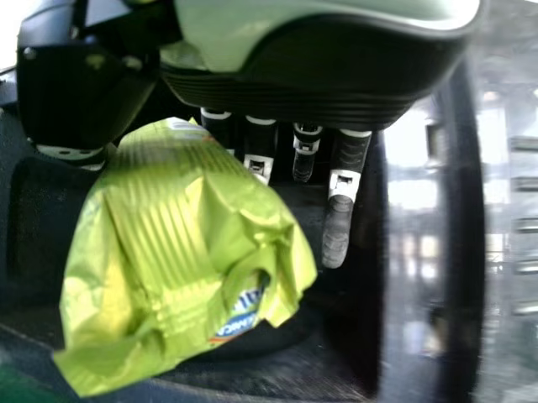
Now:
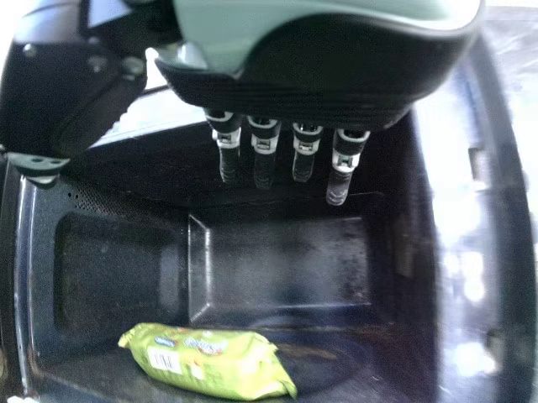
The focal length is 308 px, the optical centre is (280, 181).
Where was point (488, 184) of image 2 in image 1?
[444, 162]
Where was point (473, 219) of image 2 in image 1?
[427, 196]
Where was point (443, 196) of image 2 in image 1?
[398, 169]
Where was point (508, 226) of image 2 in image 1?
[461, 206]
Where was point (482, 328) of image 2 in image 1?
[427, 306]
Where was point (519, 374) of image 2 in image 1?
[462, 357]
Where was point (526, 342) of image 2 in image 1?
[471, 326]
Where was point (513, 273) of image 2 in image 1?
[462, 254]
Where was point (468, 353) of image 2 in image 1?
[411, 330]
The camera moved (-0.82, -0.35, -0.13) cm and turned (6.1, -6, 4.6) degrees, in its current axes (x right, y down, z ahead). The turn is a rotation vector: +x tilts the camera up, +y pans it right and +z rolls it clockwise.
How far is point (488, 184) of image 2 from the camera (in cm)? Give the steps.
In image 1: (444, 162)
Lens distortion: too large to triangulate
Estimated depth: about 13.5 cm
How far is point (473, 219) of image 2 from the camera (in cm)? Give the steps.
In image 1: (427, 196)
Lens distortion: too large to triangulate
Estimated depth: about 13.6 cm
